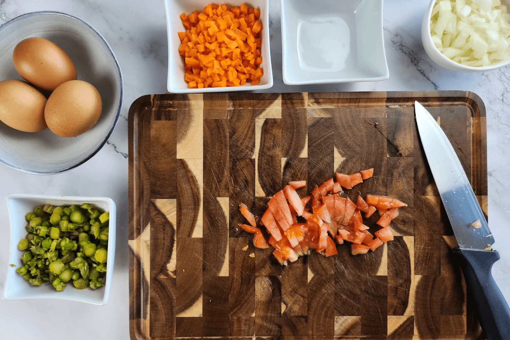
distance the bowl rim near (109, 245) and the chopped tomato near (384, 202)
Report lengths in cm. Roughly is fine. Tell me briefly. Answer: Close to 26 cm.
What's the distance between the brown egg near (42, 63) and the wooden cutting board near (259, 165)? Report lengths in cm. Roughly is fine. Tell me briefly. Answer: roughly 21 cm
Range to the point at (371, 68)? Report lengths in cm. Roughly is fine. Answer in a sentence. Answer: Its depth is about 37 cm.
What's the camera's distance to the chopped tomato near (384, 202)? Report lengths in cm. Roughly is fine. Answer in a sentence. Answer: Its depth is about 36 cm.
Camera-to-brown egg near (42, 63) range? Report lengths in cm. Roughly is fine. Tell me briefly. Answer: Somewhere near 32 cm.
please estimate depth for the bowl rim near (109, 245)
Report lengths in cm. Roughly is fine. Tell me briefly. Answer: Roughly 35 cm from the viewpoint.
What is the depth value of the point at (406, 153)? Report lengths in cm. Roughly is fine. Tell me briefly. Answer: About 37 cm from the camera.
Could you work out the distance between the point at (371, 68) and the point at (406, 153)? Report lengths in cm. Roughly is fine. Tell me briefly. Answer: Roughly 9 cm.
